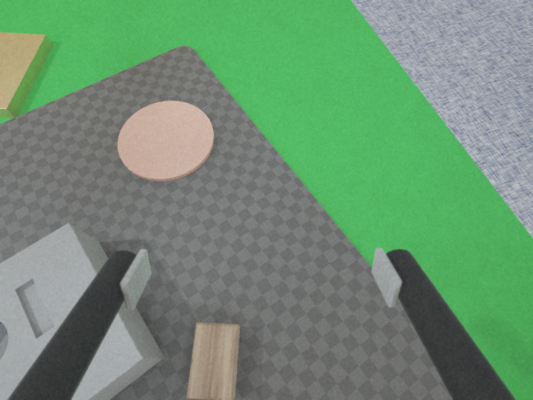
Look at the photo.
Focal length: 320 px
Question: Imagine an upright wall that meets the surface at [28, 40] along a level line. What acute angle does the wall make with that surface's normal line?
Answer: 0°

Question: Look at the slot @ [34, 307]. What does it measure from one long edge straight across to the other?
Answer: 11 millimeters

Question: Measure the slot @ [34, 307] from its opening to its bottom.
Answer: 4 millimeters

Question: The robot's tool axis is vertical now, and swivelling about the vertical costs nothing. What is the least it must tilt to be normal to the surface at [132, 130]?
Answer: 0°

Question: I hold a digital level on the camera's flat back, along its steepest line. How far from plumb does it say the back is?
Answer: 65°

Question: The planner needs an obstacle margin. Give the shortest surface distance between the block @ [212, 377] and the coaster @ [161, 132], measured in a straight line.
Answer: 127 millimeters

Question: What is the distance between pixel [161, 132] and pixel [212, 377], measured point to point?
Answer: 215 millimeters

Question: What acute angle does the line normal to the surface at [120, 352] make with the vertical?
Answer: 0°

